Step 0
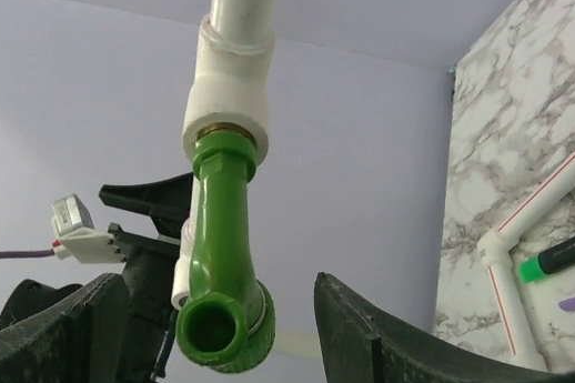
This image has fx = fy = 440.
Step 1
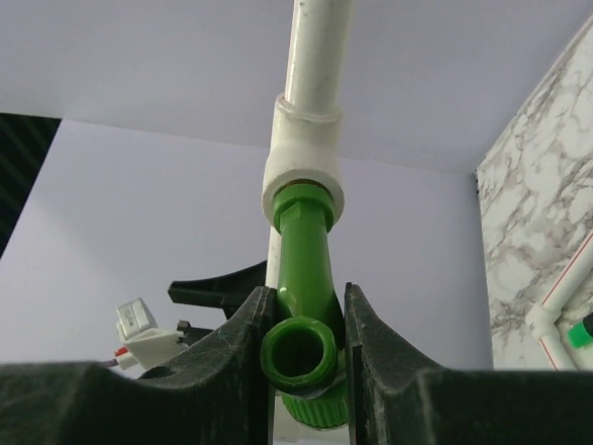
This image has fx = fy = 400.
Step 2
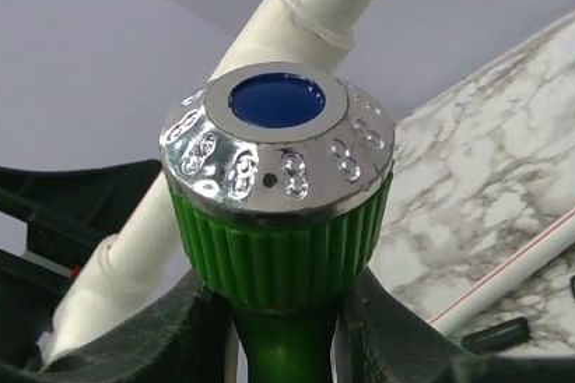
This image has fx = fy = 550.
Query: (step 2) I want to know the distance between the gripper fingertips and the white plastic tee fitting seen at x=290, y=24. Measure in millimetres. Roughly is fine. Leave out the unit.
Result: 74
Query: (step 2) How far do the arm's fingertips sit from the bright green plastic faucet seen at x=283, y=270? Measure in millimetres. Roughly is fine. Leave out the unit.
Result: 57
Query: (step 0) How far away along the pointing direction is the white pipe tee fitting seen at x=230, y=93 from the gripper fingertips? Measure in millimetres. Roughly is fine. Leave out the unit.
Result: 74
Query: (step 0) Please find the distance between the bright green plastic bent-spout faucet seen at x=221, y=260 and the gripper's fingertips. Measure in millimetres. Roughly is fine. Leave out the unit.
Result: 12
